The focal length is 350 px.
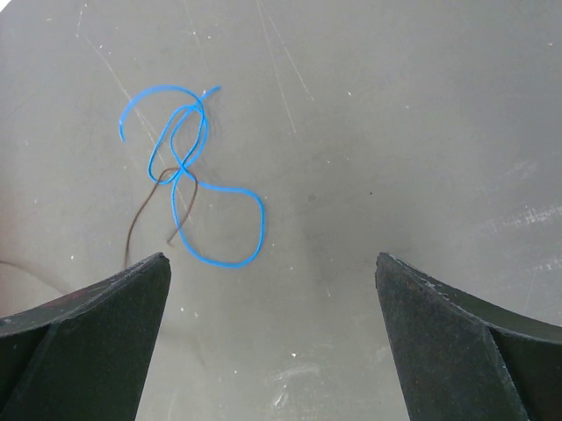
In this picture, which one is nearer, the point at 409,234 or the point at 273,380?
the point at 409,234

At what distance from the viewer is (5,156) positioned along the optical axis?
0.470 metres

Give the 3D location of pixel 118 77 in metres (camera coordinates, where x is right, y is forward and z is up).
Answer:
(-0.180, 0.377, 0.150)

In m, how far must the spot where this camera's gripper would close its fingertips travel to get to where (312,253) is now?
0.110

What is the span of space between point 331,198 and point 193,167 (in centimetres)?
13.6

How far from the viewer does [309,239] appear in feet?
0.843

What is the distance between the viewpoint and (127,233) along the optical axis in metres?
0.346

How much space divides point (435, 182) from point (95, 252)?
33.7 cm

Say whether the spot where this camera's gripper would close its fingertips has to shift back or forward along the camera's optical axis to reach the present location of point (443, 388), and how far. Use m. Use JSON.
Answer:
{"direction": "back", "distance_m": 0.061}

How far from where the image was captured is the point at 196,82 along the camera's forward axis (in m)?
0.323

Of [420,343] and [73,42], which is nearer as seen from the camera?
[420,343]

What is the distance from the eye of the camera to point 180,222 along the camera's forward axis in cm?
31.5

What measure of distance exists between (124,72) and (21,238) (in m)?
0.252

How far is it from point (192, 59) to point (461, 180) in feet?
0.859

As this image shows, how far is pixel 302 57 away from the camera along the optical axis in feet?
0.902

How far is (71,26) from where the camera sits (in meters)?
0.428

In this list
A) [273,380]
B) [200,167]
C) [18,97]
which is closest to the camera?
[273,380]

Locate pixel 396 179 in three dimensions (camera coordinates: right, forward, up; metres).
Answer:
(0.078, 0.233, 0.023)

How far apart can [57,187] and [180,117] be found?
19.8 centimetres

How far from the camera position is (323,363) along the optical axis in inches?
9.58

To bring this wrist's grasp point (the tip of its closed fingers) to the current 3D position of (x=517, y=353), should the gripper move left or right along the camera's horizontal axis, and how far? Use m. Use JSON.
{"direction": "right", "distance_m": 0.046}

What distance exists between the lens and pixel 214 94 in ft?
1.023

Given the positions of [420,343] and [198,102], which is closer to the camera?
[420,343]

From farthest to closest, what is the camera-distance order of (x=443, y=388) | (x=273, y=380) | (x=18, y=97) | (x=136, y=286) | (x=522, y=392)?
(x=18, y=97), (x=273, y=380), (x=136, y=286), (x=443, y=388), (x=522, y=392)

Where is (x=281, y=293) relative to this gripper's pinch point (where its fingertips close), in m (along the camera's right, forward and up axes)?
(0.004, 0.114, -0.041)

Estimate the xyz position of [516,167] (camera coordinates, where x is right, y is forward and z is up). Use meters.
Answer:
(0.140, 0.202, 0.027)

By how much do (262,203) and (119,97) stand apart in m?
0.220
